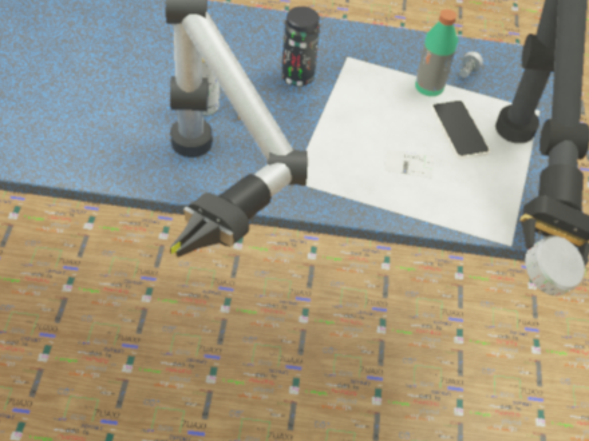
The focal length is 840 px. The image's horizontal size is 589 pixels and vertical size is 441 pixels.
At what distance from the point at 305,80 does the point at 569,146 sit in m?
0.52

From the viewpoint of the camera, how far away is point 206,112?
1.53 meters

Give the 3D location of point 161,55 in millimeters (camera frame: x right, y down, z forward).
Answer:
(-254, -316, 1630)

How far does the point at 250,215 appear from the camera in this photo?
122.3cm

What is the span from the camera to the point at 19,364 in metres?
2.18

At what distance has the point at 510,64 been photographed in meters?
1.69

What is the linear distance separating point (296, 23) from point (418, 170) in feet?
1.11

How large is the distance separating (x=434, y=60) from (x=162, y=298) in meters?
1.12

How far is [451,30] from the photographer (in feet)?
4.94

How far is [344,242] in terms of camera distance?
2486 mm

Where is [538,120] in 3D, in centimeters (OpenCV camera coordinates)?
(45.3, -18.5, 154.3)

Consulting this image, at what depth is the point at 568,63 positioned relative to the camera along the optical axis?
130.5 cm

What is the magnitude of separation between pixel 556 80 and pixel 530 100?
0.523ft

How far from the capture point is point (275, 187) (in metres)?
1.26

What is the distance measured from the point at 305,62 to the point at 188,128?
0.27 metres

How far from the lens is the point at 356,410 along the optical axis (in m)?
2.15

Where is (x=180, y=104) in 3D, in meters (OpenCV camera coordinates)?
(-0.185, -0.188, 1.382)
